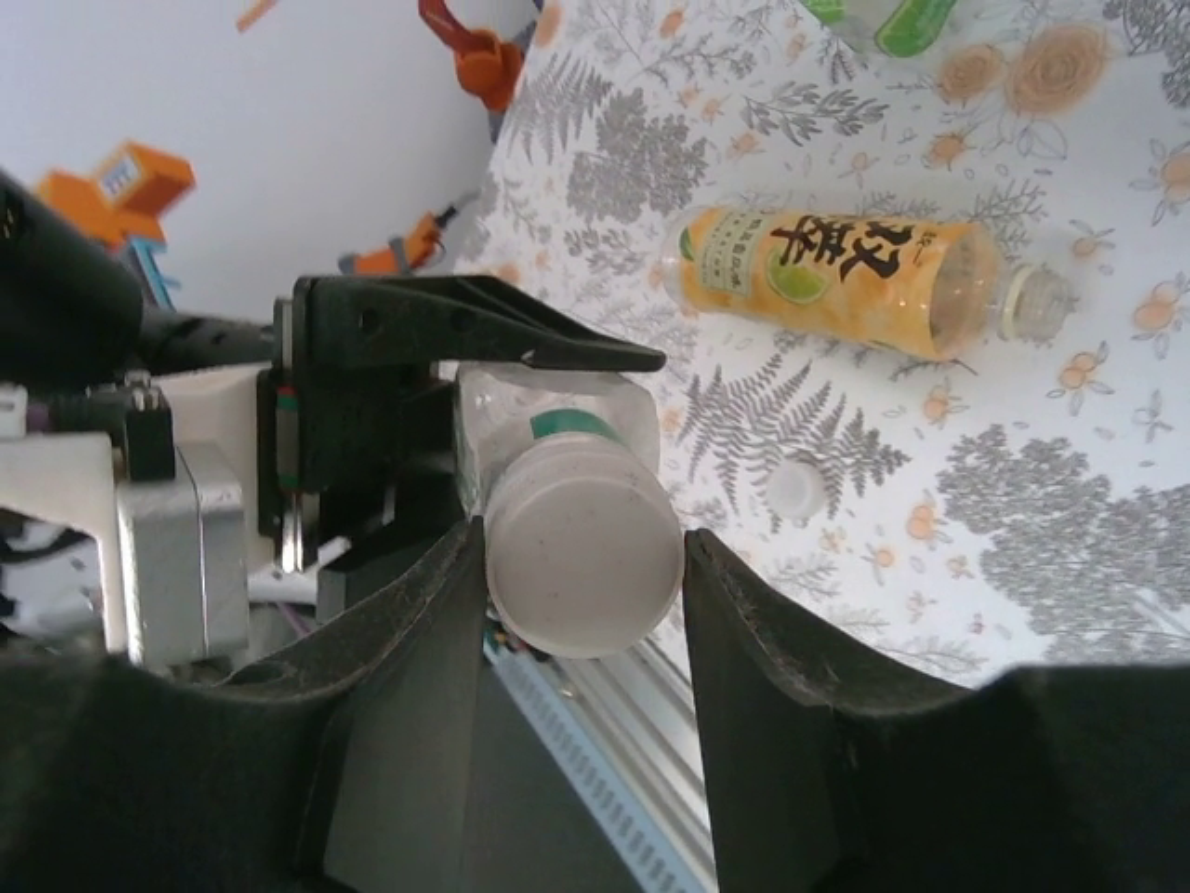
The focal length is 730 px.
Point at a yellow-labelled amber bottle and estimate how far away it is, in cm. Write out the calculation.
Location: (846, 279)
Opposite edges: (663, 272), (1073, 299)
Size in the image = sqrt((1073 - 663)^2 + (299 - 272)^2) = 411 px
Physical size: about 20.5 cm
Distance = focal length * physical size / size in the image = 730 * 20.5 / 411 = 36.4 cm
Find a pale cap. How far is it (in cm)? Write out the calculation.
Location: (796, 488)
Opposite edges: (769, 478), (824, 505)
Size in the image = sqrt((824 - 769)^2 + (505 - 478)^2) = 61 px
Physical size: about 3.6 cm
Distance = focal length * physical size / size in the image = 730 * 3.6 / 61 = 43.1 cm
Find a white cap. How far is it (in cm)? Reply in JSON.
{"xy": [577, 531], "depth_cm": 13.5}
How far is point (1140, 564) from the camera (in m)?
0.293
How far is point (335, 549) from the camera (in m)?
0.234
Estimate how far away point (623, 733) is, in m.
0.500
